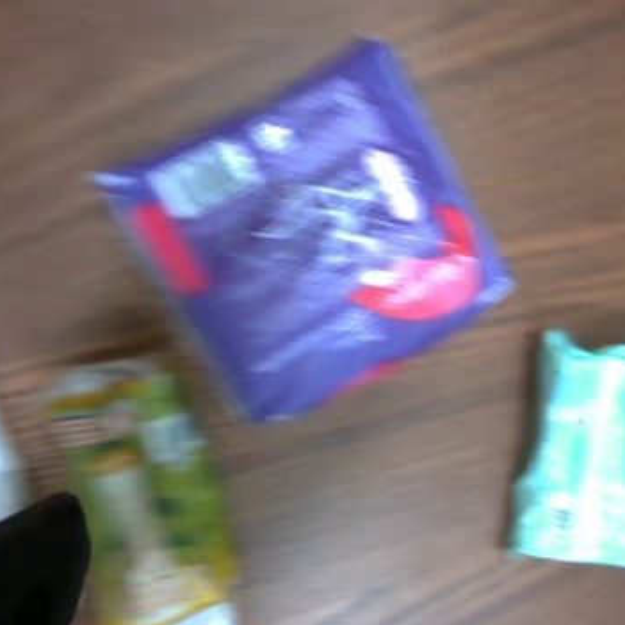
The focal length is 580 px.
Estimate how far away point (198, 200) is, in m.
0.22
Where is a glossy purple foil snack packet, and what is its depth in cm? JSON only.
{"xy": [301, 223], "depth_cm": 22.7}
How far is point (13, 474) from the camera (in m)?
0.26
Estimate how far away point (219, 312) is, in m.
0.23
